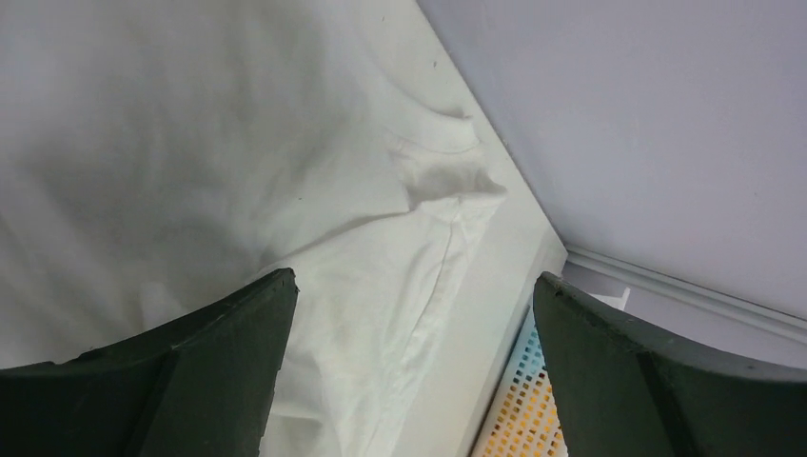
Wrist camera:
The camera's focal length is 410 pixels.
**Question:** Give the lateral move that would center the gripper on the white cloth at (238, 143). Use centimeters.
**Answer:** 5 centimeters left

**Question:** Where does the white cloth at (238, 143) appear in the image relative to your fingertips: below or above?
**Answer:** above

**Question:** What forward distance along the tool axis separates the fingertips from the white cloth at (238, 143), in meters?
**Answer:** 0.02 meters

